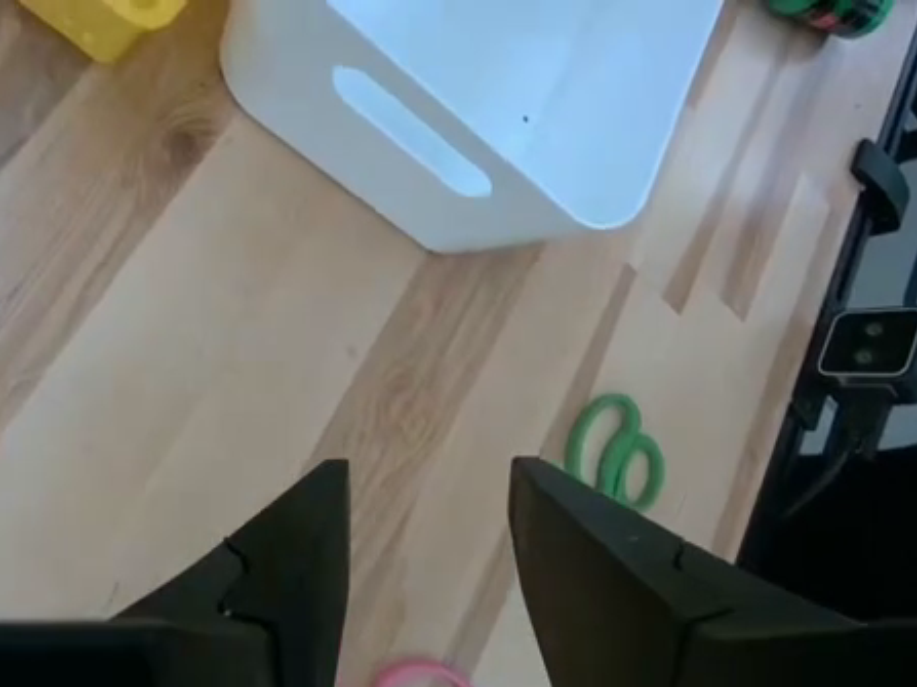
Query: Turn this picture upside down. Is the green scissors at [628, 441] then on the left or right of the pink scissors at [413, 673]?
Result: left
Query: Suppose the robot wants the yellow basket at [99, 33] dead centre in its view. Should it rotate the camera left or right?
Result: left
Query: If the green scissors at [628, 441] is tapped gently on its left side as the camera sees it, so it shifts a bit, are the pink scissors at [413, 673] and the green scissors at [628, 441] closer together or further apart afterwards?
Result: further apart
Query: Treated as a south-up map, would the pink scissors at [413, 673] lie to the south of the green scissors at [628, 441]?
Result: no
